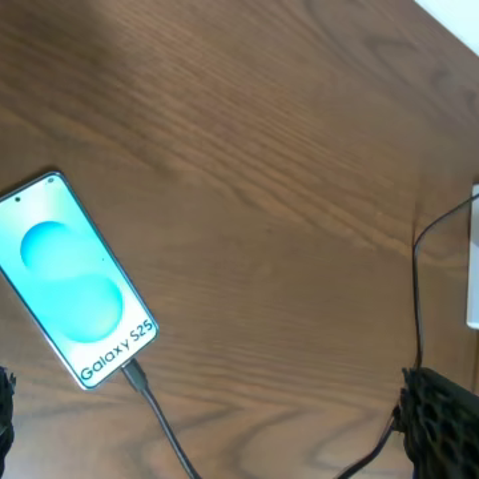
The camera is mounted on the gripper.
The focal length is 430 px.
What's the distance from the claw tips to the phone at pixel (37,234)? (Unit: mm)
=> About 231 millimeters.
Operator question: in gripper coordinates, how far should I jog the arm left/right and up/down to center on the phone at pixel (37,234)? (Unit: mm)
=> 114 millimeters to the left, then 54 millimeters down.
